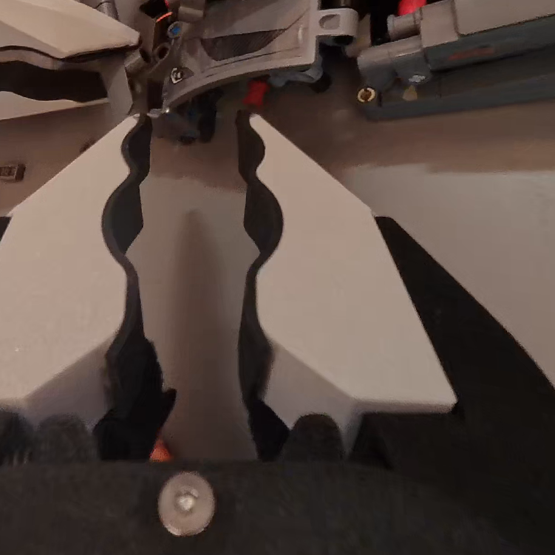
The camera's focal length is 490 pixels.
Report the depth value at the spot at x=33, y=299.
Its depth is about 7.3 centimetres.
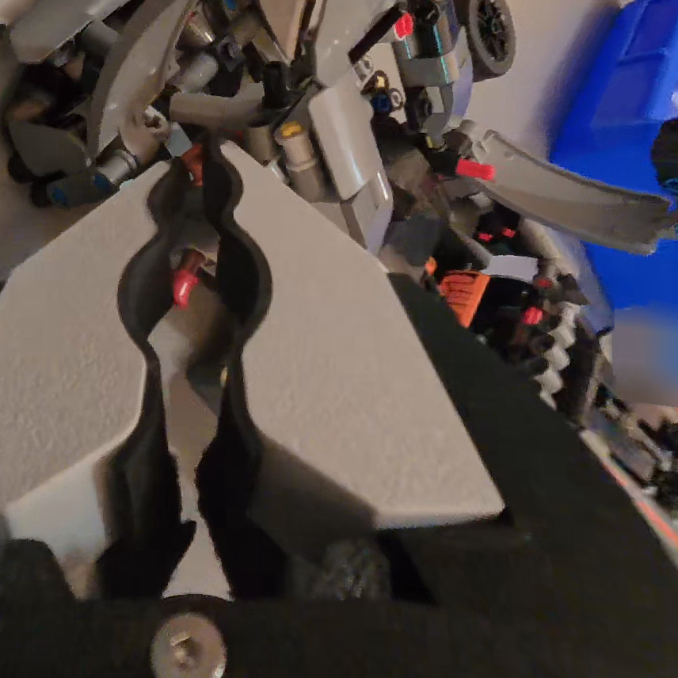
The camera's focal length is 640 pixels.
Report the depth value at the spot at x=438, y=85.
Its depth is about 15.9 centimetres.
